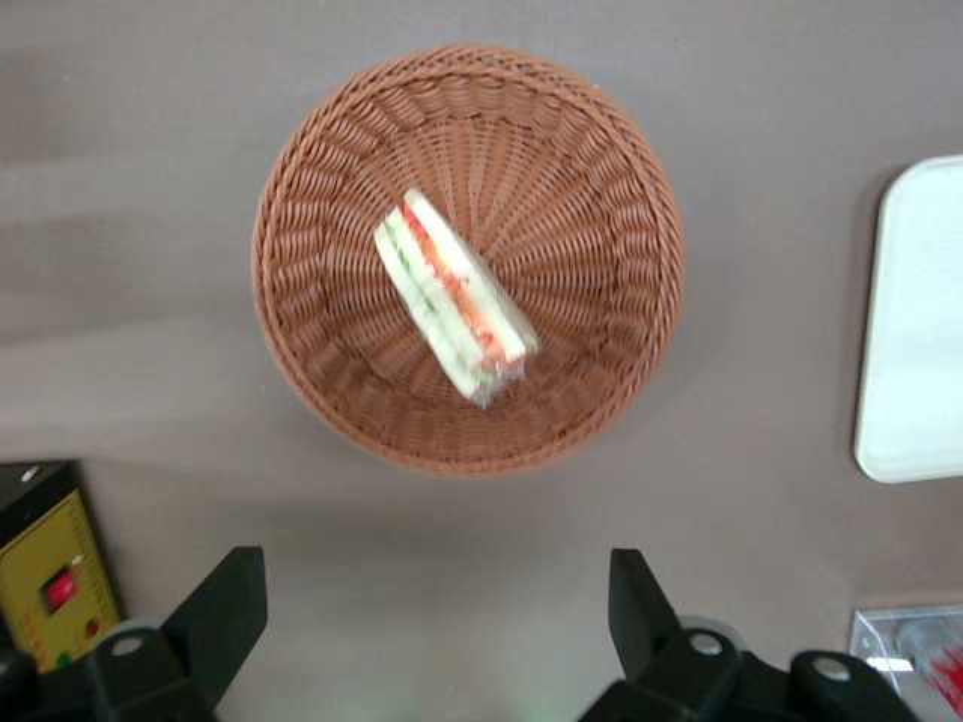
How about the basket at (x=536, y=166), does it exceed 500 millimetres across?
nope

Distance of the basket at (x=536, y=166) from the lens?
409 millimetres

